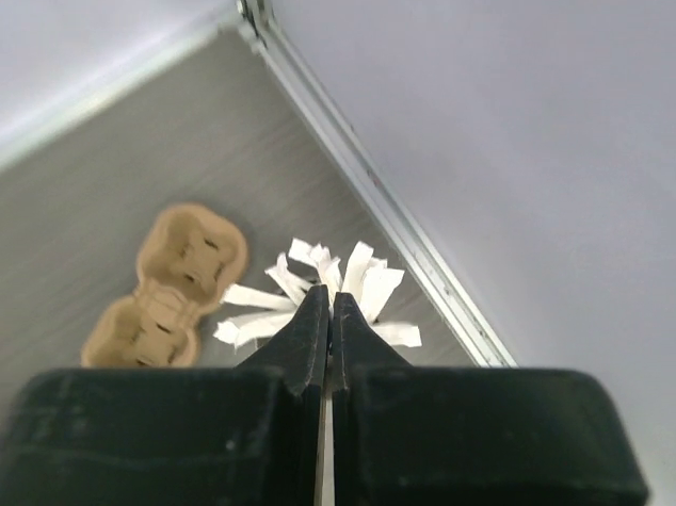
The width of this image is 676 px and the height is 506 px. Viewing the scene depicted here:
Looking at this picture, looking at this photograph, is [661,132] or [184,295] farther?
[184,295]

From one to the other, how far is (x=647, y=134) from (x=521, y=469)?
0.706 ft

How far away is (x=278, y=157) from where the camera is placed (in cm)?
51.1

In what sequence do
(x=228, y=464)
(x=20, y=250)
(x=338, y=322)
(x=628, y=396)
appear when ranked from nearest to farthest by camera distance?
(x=228, y=464) → (x=338, y=322) → (x=628, y=396) → (x=20, y=250)

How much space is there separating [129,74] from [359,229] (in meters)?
0.344

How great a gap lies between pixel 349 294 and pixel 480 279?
38.5 cm

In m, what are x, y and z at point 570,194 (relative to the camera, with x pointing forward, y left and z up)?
(0.259, -0.146, 0.037)

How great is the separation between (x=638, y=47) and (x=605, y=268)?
6.02 inches

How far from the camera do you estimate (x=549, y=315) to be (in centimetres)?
39.2

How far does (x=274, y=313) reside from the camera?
312 mm

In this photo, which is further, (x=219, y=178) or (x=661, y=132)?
(x=219, y=178)

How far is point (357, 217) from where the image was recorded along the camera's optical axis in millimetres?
510

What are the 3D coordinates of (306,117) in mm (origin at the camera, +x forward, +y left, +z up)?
(522, 39, 170)

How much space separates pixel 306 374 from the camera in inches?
2.99

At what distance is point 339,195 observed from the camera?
0.511 meters

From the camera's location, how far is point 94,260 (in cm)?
48.8

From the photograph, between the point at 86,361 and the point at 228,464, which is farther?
the point at 86,361

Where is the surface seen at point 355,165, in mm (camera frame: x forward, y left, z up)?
(550, -23, 115)

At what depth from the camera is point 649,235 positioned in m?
0.224

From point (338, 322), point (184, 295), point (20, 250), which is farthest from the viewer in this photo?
point (20, 250)

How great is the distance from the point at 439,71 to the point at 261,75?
11.49 inches

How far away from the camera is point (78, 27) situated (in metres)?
0.433

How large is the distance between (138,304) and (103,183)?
0.164 meters
